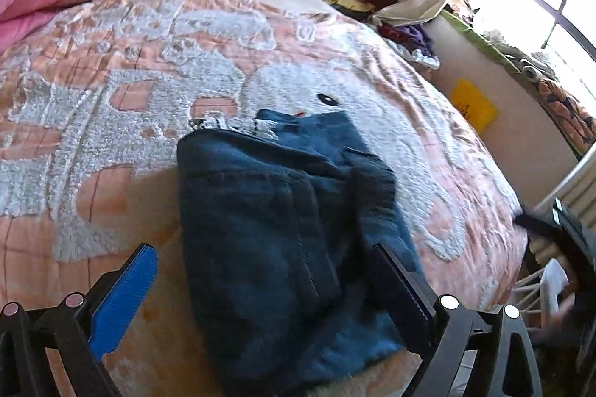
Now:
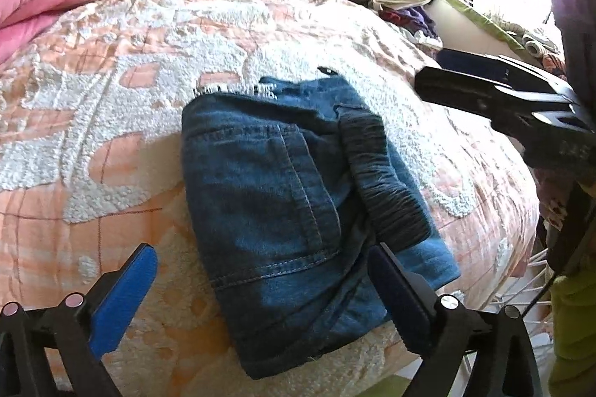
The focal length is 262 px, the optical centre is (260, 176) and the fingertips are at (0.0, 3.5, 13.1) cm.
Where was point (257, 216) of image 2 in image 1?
[254, 274]
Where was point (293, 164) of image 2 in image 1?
[296, 219]
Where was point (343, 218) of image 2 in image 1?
[341, 276]
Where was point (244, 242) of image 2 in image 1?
[239, 296]
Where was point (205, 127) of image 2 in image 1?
[204, 168]
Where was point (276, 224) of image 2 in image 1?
[273, 281]
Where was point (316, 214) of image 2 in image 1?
[314, 274]
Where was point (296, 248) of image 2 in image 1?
[292, 306]
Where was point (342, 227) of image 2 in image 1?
[340, 286]
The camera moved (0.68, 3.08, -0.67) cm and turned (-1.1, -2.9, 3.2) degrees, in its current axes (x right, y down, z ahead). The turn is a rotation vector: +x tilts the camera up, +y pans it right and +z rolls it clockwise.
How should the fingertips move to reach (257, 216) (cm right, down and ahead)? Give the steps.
Same point in image 1: (254, 274)
Lens distortion: too large to triangulate
Depth ≈ 14.1 cm
Right of the camera = (x − centre x) × depth / focal length = (257 − 260) × 14.1 / 262 = -0.2 cm
Down from the camera = (y − centre y) × depth / focal length = (216 − 176) × 14.1 / 262 = 2.2 cm
Offset = (right, down, depth) − fingertips = (-0.2, 2.2, 14.1) − (0.0, 3.5, 13.1) = (-0.2, -1.3, 1.0) cm
Between the fingers? maybe
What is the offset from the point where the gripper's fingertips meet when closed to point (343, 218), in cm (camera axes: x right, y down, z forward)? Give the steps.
Same point in image 1: (341, 276)
Lens distortion: too large to triangulate
Depth ≈ 14.4 cm
Right of the camera ≈ 4.8 cm
Down from the camera ≈ 2.4 cm
Offset = (right, down, depth) − fingertips = (4.8, 2.4, 14.4) − (0.0, 3.5, 13.1) = (4.8, -1.1, 1.3) cm
Between the fingers? no
